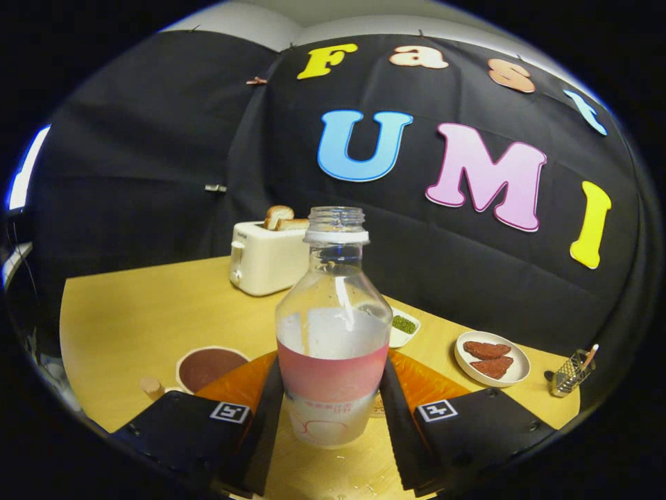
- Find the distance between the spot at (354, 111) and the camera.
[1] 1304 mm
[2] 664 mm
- [2] 664 mm
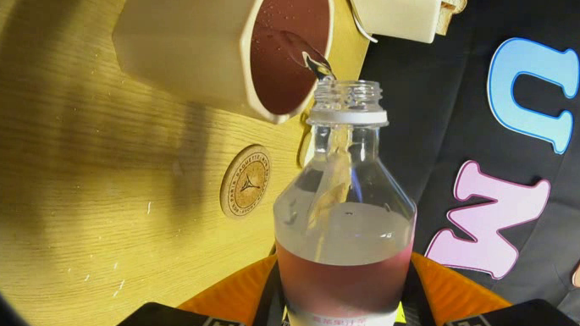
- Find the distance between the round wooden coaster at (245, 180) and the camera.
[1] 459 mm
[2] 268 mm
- [2] 268 mm
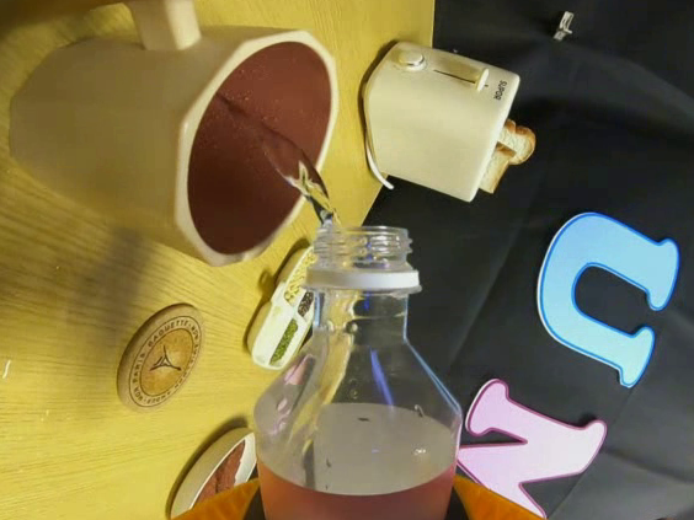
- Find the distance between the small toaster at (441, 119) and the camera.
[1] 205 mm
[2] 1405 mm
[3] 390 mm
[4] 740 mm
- [3] 390 mm
